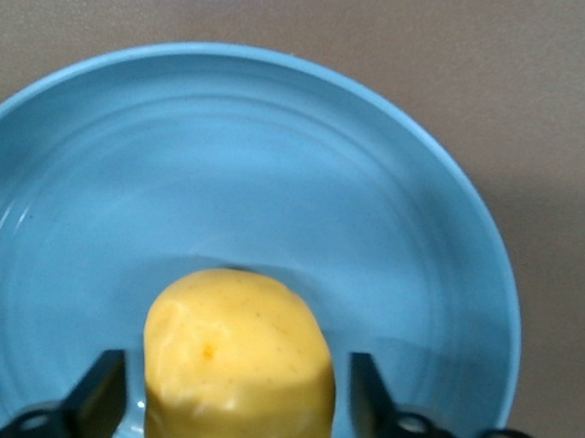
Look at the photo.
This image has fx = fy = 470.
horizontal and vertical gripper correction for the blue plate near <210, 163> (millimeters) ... left 9 and up 73
